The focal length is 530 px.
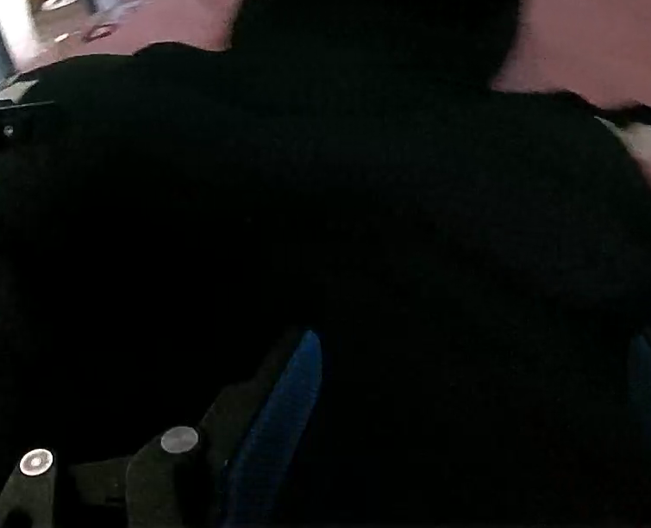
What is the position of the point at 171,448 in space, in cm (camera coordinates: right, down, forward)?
(-2.8, 3.1, 8.5)

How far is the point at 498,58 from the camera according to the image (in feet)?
1.445

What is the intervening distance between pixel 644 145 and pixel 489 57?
16.1 cm

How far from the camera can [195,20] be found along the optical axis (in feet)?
2.156

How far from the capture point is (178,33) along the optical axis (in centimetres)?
63.7

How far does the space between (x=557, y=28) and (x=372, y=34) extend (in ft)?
0.862

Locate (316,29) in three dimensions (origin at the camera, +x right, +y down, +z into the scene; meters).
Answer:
(-0.016, -0.208, 0.450)

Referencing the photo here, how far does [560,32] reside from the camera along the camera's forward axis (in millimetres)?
539

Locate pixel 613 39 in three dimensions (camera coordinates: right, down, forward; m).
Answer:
(0.328, -0.263, 0.515)

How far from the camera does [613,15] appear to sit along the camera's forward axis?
0.553m

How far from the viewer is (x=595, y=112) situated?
428 mm

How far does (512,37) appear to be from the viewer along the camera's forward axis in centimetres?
44.1

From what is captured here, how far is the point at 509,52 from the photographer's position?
44.5 cm

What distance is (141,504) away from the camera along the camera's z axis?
7.3 cm
